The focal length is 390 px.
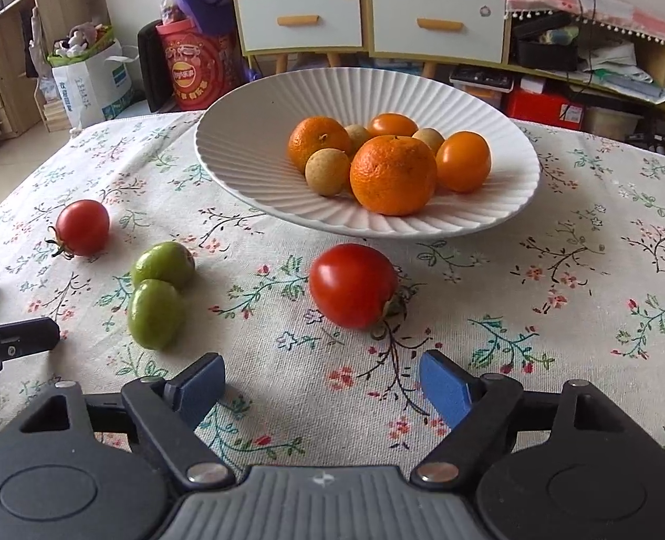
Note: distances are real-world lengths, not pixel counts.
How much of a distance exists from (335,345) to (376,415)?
37 millimetres

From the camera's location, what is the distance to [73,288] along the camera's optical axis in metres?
0.20

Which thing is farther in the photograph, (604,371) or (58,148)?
(58,148)

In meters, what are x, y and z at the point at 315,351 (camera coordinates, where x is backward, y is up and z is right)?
(-0.163, -0.034, -0.007)

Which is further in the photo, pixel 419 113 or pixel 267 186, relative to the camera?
pixel 419 113

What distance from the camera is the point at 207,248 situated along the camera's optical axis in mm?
215

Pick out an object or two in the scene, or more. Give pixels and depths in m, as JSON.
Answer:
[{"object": "bowl", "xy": [241, 163], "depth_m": 0.204}, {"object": "table", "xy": [613, 289], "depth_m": 0.170}]

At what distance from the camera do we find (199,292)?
0.628 feet

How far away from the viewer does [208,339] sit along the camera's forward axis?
0.563 ft

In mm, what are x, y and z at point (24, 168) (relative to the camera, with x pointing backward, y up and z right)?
(-1173, 411, -1234)

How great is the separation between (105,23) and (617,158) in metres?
1.87

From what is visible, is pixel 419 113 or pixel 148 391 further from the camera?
pixel 419 113

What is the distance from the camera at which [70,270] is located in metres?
0.21

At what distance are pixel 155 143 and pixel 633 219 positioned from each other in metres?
0.40

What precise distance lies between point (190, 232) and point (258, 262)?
0.06 m

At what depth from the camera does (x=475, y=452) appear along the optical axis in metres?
0.06

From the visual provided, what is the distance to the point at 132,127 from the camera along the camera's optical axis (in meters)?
0.38

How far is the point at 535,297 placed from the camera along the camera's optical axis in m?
0.17
